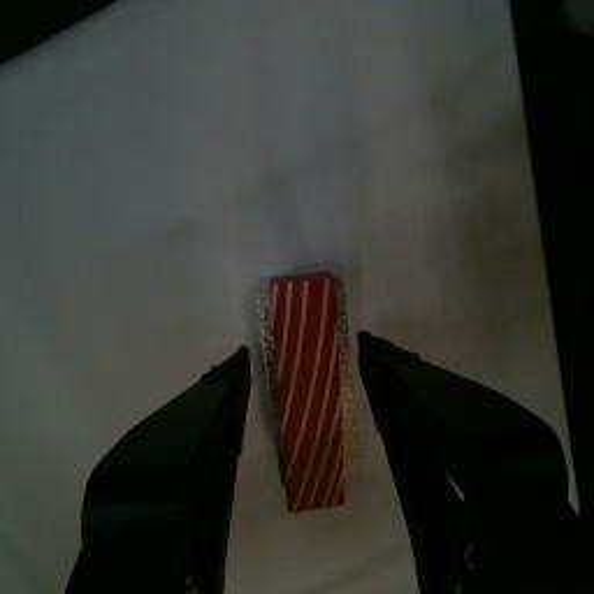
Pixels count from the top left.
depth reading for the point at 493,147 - 6 inches
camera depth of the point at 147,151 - 5 inches
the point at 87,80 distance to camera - 5 inches
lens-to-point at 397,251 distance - 6 inches
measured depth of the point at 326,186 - 6 inches
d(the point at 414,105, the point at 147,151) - 4 inches
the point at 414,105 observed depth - 6 inches
